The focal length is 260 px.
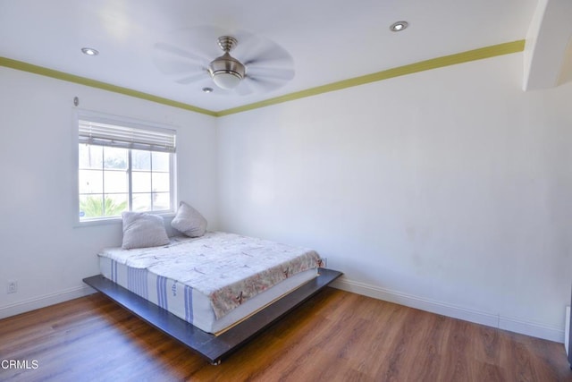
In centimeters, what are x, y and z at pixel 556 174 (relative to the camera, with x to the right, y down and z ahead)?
(225, -14, 220)

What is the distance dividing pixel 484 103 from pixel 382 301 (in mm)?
2253

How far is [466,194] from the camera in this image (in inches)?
100

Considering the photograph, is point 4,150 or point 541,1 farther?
point 4,150

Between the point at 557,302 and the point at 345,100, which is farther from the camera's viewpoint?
the point at 345,100

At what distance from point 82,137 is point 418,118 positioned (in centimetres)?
378

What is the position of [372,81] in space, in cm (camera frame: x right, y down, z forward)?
(98, -124, 301)

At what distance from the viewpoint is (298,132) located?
3615mm

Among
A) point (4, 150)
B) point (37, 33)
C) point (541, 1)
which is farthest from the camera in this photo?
point (4, 150)

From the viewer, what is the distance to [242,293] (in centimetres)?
221

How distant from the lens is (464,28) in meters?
2.12

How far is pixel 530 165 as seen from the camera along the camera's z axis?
2.28 metres

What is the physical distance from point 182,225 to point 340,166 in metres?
2.37

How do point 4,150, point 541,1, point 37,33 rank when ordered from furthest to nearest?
point 4,150
point 37,33
point 541,1

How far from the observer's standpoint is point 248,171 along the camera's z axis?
4227 mm

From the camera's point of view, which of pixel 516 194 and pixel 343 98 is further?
pixel 343 98

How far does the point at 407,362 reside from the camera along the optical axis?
1977mm

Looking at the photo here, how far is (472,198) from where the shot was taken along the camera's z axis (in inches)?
99.0

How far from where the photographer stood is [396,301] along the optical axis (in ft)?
9.57

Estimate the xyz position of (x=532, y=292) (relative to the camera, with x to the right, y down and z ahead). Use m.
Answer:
(2.14, 0.88, 2.29)

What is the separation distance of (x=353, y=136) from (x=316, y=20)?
56.5 inches

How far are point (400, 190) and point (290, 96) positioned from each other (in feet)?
6.34

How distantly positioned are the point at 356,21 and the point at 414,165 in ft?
4.98
